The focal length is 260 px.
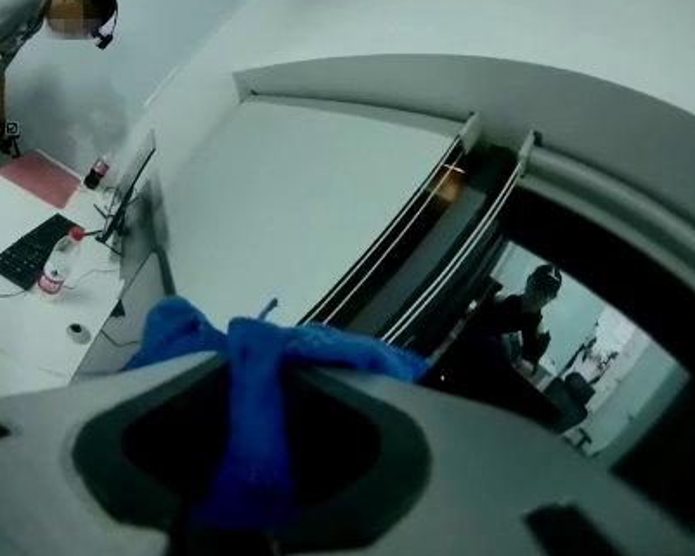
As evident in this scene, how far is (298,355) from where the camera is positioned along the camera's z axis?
110mm

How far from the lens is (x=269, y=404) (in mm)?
109

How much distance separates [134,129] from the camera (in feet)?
3.019

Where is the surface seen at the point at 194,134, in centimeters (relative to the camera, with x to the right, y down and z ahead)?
(-83.0, -81.0, 115.2)

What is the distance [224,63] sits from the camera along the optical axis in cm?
102.7

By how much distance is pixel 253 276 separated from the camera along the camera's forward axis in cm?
66.8

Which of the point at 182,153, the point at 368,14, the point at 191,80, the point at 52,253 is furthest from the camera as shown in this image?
the point at 182,153

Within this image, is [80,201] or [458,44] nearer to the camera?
[458,44]

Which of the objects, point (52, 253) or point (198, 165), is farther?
point (198, 165)

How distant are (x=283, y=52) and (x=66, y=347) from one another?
50.56 inches

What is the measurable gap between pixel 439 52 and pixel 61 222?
4.072 ft

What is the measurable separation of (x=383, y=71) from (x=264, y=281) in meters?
0.633

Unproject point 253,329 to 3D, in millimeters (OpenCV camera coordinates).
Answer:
(-39, 24, 109)

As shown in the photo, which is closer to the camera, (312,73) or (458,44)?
(458,44)

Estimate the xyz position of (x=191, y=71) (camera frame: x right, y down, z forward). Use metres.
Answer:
(-0.772, -1.102, 0.946)

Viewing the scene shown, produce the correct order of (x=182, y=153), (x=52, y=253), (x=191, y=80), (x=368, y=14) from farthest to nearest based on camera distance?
(x=182, y=153) → (x=191, y=80) → (x=368, y=14) → (x=52, y=253)

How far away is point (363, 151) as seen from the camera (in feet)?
2.144

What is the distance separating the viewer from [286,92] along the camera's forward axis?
989mm

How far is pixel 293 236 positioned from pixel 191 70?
4.007 ft

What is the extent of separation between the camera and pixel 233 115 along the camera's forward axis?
1.172m

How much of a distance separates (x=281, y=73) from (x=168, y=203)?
88.8 cm

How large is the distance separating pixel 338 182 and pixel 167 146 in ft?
3.801

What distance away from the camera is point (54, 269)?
1.164 ft
